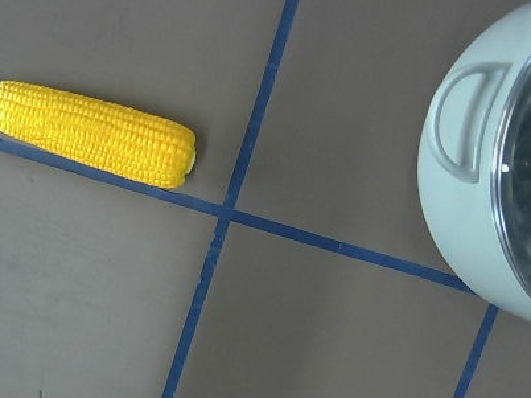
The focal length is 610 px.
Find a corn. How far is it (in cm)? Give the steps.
Location: (120, 140)
Endpoints: (65, 156), (83, 96)
Size in the image = sqrt((83 - 65)^2 + (156 - 96)^2) = 63 px
Actual size: about 4.5 cm
Depth = focal length * actual size / size in the image = 610 * 4.5 / 63 = 43.6 cm
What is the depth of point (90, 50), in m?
0.477
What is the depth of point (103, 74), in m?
0.480
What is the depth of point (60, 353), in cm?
51.2
